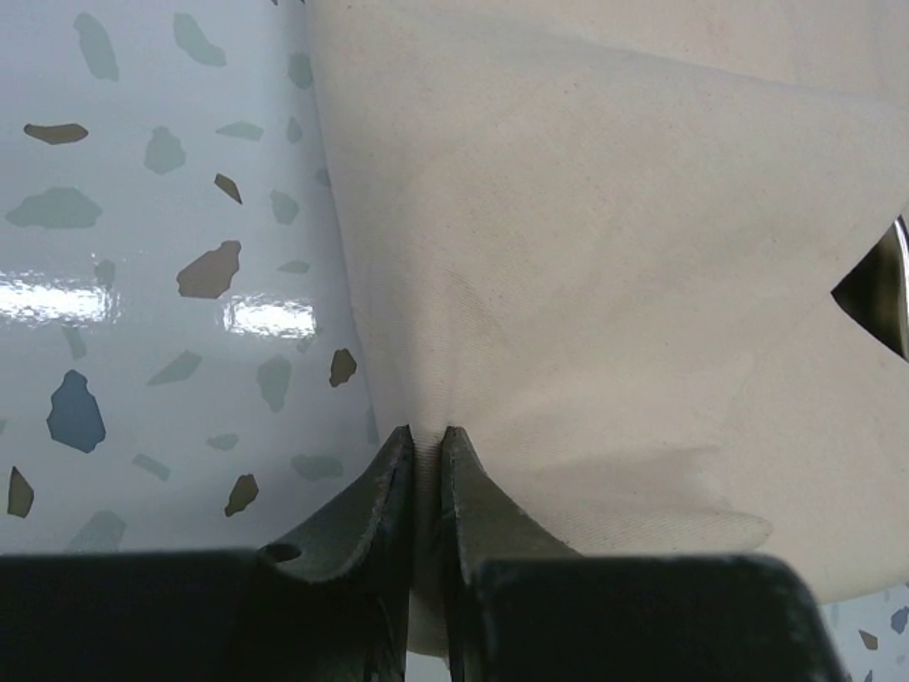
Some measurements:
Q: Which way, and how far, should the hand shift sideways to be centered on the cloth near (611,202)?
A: 6.0 centimeters to the right
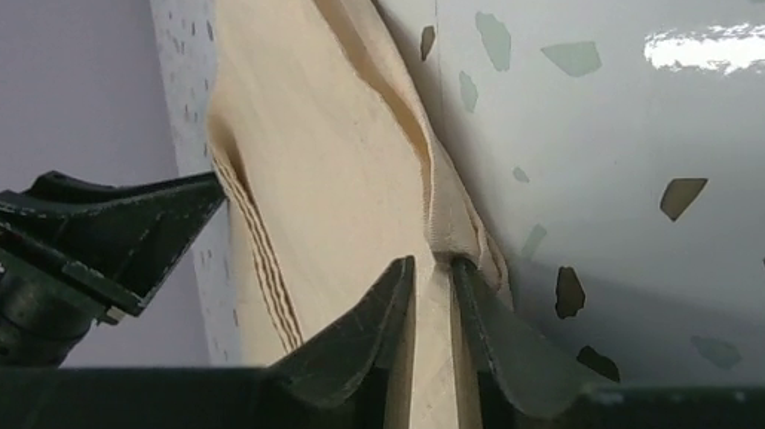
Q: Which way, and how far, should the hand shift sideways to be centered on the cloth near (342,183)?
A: 3.3 centimeters to the left
